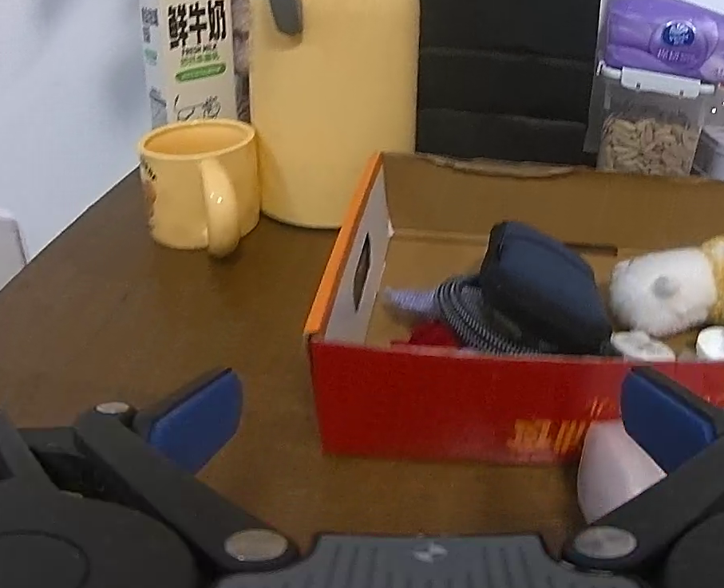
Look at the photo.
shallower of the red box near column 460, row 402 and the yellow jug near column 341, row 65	red box
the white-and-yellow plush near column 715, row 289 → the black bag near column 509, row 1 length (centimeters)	33.4
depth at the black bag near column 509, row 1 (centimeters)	49.6
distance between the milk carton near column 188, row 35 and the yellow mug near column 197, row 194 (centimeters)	17.7
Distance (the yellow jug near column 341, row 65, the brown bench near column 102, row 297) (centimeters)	24.0
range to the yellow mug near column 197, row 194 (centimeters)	42.3
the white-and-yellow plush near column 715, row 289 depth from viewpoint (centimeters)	32.1
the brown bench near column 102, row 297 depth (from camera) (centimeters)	39.7
